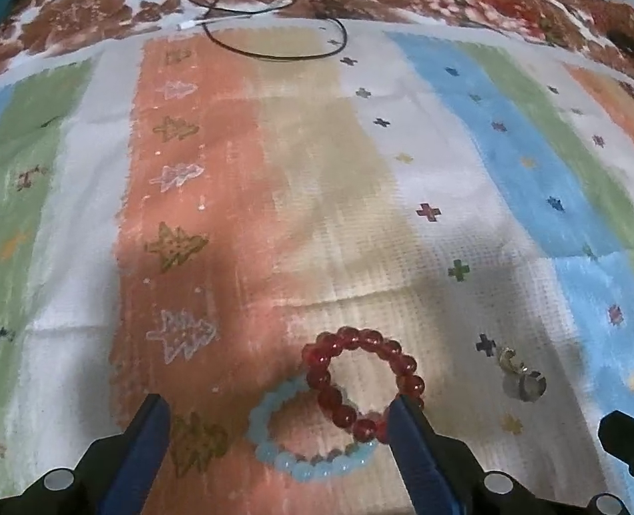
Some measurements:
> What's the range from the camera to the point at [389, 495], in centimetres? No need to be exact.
The camera is 19cm from the point at [389, 495].
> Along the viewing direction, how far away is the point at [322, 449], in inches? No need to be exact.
Estimated at 8in.
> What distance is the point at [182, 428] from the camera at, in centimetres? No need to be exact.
20cm or so.
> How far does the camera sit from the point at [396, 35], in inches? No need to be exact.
The camera is 20in from the point at [396, 35].
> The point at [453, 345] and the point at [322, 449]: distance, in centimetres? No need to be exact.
About 11cm.
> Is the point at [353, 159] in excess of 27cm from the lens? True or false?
true
